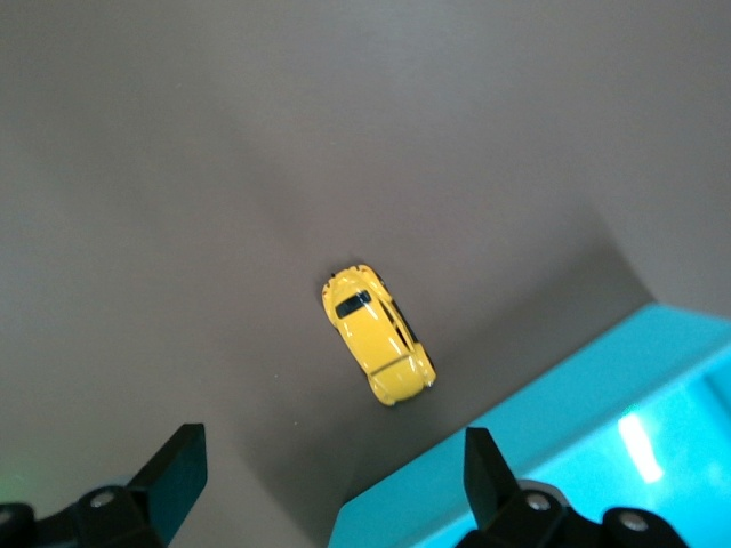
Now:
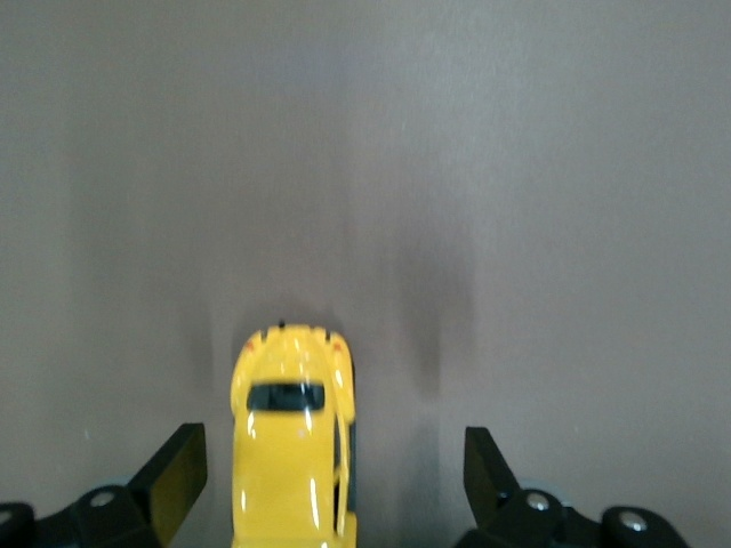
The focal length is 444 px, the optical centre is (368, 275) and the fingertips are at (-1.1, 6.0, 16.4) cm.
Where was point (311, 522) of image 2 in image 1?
[395, 350]
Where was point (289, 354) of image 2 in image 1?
[344, 285]
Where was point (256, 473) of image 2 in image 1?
[362, 346]
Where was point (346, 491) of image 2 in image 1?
[405, 331]
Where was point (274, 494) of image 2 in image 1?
[375, 350]
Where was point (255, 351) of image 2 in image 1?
[328, 293]
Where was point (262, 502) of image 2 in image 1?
[372, 356]
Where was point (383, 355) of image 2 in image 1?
[390, 263]
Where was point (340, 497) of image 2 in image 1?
[403, 334]
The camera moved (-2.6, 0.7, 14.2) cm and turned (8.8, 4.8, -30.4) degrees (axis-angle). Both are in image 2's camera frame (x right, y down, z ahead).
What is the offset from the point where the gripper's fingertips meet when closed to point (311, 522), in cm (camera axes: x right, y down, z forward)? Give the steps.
Same point in image 1: (395, 350)
Lens distortion: small
Corrected for the turn = (395, 350) rotated by (-8.8, -4.8, 30.4) degrees = (298, 413)
Shift in y = 413 - 522 = -109 px
Pixels from centre = 413 - 275 = 138 px
Depth = (focal length × move down - pixels from centre × move ahead) / shift = (444 × 0.7 - 138 × 14.2) / (-109) = (310.8 - 1959.6) / (-109) = -1648.8 / (-109) = 15.1 cm
Right of the camera = (x - centre x) × depth / focal length = (311 - 368) × 15.1 / 444 = -1.9 cm
Down from the camera = (y - centre y) × depth / focal length = (522 - 275) × 15.1 / 444 = 8.4 cm
Offset = (right, down, depth) - fingertips = (-1.9, 8.4, 15.1) - (-1.1, 6.0, 16.4) = (-0.8, 2.4, -1.3) cm
If I closed now, would that point be between the fingertips? no
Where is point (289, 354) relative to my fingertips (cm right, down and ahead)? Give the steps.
Same point in image 1: (344, 285)
Lens distortion: small
Corrected for the turn = (344, 285) rotated by (-8.8, -4.8, 30.4) degrees = (288, 327)
Shift in y = 327 - 354 = -27 px
Pixels from centre = 327 - 275 = 52 px
Depth = (focal length × move down - pixels from centre × move ahead) / shift = (444 × 0.7 - 52 × 14.2) / (-27) = (310.8 - 738.4) / (-27) = -427.6 / (-27) = 15.8 cm
Right of the camera = (x - centre x) × depth / focal length = (289 - 368) × 15.8 / 444 = -2.8 cm
Down from the camera = (y - centre y) × depth / focal length = (354 - 275) × 15.8 / 444 = 2.8 cm
Offset = (right, down, depth) - fingertips = (-2.8, 2.8, 15.8) - (-1.1, 6.0, 16.4) = (-1.7, -3.2, -0.6) cm
If I closed now, would that point be between the fingertips? no
